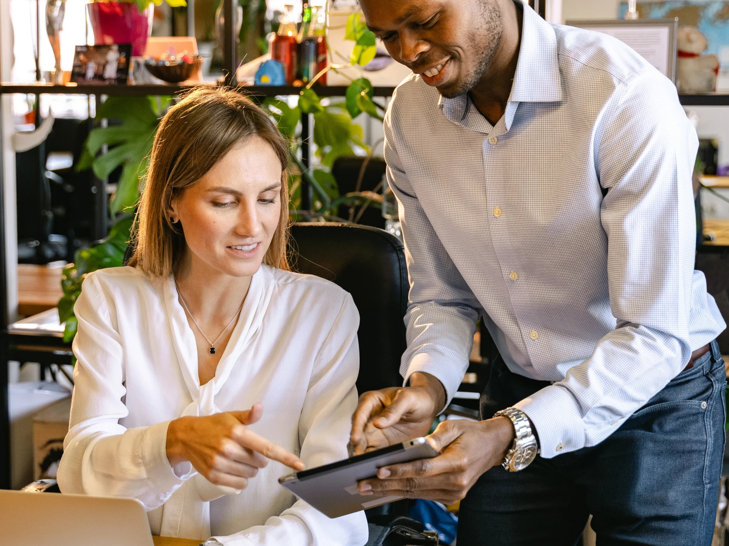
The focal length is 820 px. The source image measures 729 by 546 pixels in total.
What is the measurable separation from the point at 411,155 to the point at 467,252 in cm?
22

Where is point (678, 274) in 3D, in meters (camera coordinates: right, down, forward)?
(0.48, 0.00, 1.25)

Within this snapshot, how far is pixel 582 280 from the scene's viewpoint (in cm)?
140

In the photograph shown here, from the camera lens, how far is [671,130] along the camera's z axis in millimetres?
1258

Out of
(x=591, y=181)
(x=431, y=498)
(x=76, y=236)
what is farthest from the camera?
(x=76, y=236)

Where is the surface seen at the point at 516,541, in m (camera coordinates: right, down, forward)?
(0.28, 0.50, 1.52)

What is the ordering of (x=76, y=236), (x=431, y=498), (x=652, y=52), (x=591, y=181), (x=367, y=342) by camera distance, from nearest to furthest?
(x=431, y=498), (x=591, y=181), (x=367, y=342), (x=652, y=52), (x=76, y=236)

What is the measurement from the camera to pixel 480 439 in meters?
1.14

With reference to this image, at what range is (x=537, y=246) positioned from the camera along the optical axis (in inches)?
55.7

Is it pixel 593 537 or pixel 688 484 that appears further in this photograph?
pixel 593 537

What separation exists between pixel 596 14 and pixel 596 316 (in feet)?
23.9

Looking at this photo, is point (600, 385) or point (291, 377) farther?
point (291, 377)

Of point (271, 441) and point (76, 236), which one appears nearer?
point (271, 441)

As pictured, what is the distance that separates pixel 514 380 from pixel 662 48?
1.04 m

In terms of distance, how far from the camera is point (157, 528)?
4.78 ft

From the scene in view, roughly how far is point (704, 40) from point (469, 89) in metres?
1.11

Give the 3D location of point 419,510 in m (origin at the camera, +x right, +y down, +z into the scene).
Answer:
(0.17, 0.76, 2.61)

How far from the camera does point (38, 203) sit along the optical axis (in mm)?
5425

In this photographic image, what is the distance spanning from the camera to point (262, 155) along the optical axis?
152cm

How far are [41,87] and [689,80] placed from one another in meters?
1.91

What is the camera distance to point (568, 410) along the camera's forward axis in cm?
123

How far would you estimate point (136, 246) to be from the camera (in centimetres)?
171

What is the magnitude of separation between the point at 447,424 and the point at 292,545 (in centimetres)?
36
